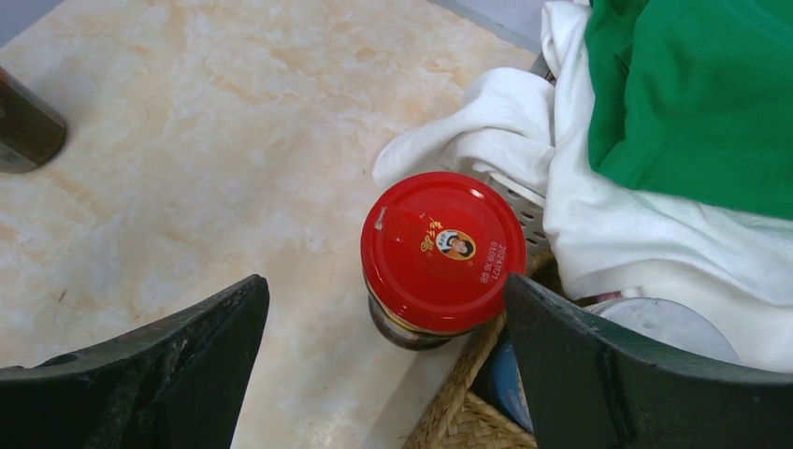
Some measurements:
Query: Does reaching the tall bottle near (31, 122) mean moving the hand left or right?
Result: left
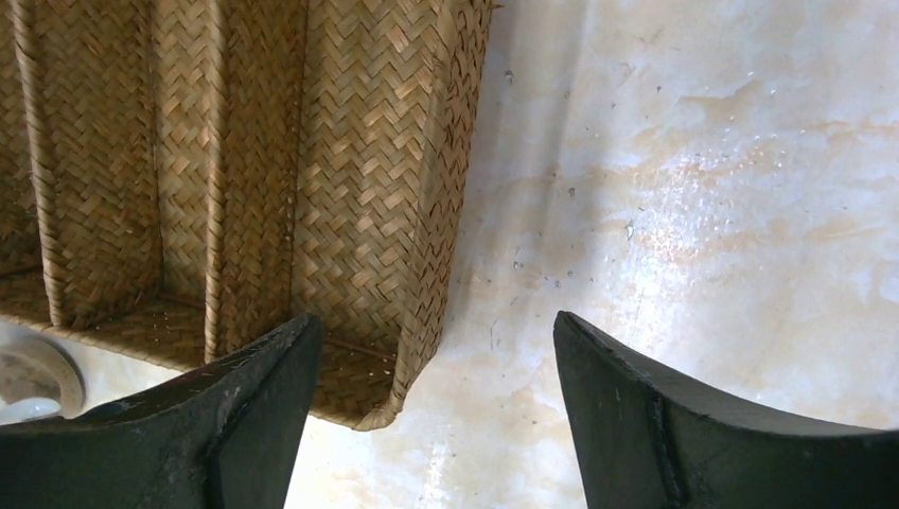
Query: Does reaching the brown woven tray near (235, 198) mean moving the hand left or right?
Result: left
